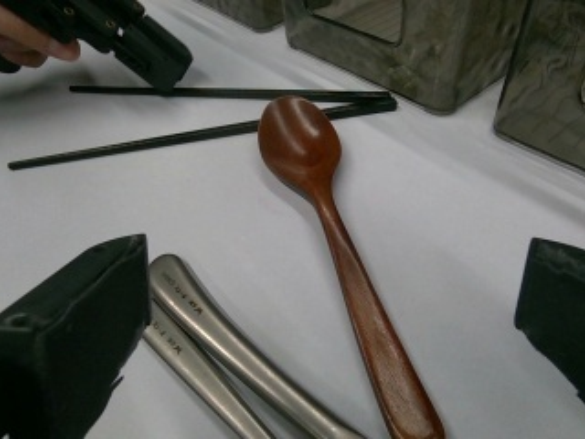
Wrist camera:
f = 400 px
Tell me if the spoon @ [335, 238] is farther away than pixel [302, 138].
no
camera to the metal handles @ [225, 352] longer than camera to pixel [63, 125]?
no
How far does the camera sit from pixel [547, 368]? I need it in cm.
about 12.9 cm
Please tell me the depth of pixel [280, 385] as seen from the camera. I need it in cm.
about 13.4 cm
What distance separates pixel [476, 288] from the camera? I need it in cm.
about 15.2 cm
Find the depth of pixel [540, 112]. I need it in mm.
about 183 mm
